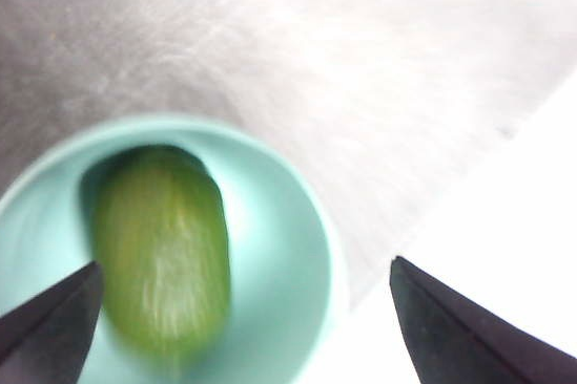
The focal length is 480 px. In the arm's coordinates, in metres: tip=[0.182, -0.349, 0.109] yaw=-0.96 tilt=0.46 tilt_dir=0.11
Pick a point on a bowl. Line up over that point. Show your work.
Bowl: pixel (293, 252)
Going straight down, the gripper lands at: (222, 247)
Gap right in the image: about 0.031 m
Gap up in the image: about -0.005 m
Image right, in the arm's axes = (cos(yaw), sin(yaw)) = (cos(-0.96), sin(-0.96)) = (0.574, -0.819)
Image up, in the arm's axes = (-sin(yaw), cos(yaw)) = (0.819, 0.574)
Move = gap right * image right + gap up * image up = 0.031 * (0.574, -0.819) + (-0.005) * (0.819, 0.574) = (0.014, -0.028) m
Target = tip + move = (0.182, -0.349) + (0.014, -0.028) = (0.196, -0.377) m
Distance to move = sqrt(0.014^2 + (-0.028)^2) = 0.031 m
Lined up already (within 0.02 m)? 0.031 >= 0.02, so no
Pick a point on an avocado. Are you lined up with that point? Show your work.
Avocado: pixel (162, 269)
Going straight down, the gripper lands at: (222, 247)
Gap right in the image: about -0.021 m
Gap up in the image: about -0.005 m
Image right, in the arm's axes = (cos(yaw), sin(yaw)) = (cos(-0.96), sin(-0.96)) = (0.574, -0.819)
Image up, in the arm's axes = (-sin(yaw), cos(yaw)) = (0.819, 0.574)
Move = gap right * image right + gap up * image up = -0.021 * (0.574, -0.819) + (-0.005) * (0.819, 0.574) = (-0.016, 0.014) m
Target = tip + move = (0.182, -0.349) + (-0.016, 0.014) = (0.166, -0.335) m
Distance to move = sqrt((-0.016)^2 + 0.014^2) = 0.021 m
Lined up (within 0.02 m)? 0.021 >= 0.02, so no
